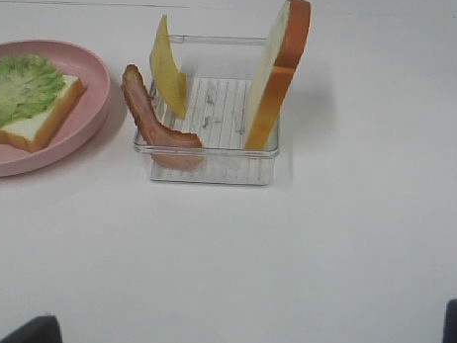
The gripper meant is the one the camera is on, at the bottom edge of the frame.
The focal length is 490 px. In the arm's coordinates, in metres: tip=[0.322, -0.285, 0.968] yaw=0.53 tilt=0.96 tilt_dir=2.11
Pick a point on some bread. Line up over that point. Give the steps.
Bread: at (286, 42)
Where the gripper would land: below the picture
Error right in the picture ~ 0.039 m
Error up in the picture ~ 0.311 m
Picture right, in the arm's axes = (cos(yaw), sin(yaw)) = (cos(0.53), sin(0.53)) = (0.863, 0.506)
Picture up, in the arm's axes = (-sin(yaw), cos(yaw)) = (-0.506, 0.863)
Move = error right * picture right + error up * picture up = 0.039 * (0.863, 0.506) + 0.311 * (-0.506, 0.863) = (-0.124, 0.288) m
New position = tip + move = (0.322, -0.285) + (-0.124, 0.288) = (0.198, 0.003) m
Distance to move = sqrt((-0.124)**2 + 0.288**2) = 0.314 m
Already lined up (within 0.02 m)? 0.314 >= 0.02, so no
